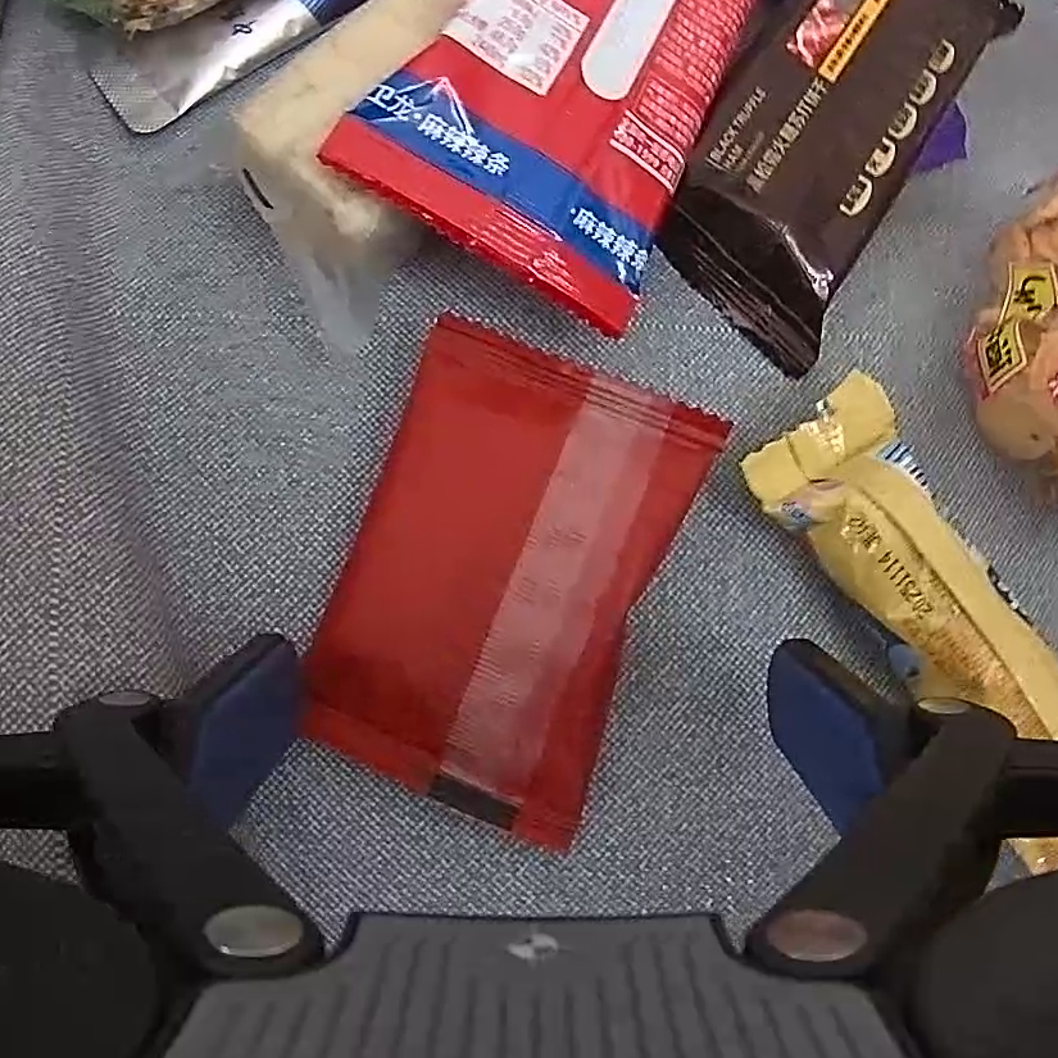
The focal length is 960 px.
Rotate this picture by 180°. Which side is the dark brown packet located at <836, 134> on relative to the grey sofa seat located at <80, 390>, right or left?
Left.
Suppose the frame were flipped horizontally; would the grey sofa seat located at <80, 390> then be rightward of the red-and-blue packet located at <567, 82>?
Yes.
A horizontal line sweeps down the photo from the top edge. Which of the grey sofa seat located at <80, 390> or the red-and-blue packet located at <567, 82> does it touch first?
The red-and-blue packet.
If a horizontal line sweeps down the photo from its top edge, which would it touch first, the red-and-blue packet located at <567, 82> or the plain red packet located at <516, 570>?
The red-and-blue packet.
